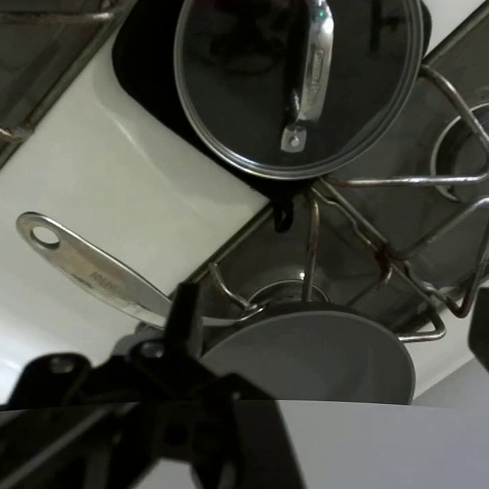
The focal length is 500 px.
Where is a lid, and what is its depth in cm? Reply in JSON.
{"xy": [289, 110], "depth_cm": 35.8}
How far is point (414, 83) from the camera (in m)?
0.370
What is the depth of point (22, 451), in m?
0.084
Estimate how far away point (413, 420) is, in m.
0.096
